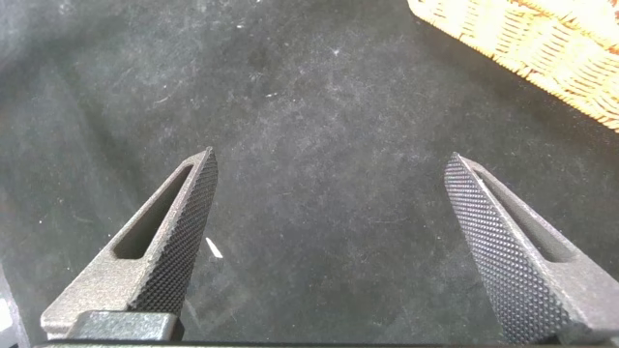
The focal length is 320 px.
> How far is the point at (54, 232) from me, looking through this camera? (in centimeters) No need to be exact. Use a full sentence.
Looking through the camera, the point at (54, 232) is about 31 cm away.
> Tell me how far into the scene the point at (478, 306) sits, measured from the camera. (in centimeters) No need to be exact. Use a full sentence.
The point at (478, 306) is at a depth of 21 cm.
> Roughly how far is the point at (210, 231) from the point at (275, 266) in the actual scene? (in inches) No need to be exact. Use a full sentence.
The straight-line distance between the point at (210, 231) and the point at (275, 266) is 3 in.
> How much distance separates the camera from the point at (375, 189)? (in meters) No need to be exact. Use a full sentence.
In camera coordinates, the point at (375, 189) has a depth of 0.25 m.
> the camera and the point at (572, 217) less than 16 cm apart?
nope
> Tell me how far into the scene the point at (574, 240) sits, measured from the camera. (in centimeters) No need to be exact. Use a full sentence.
In this image, the depth of the point at (574, 240) is roughly 21 cm.
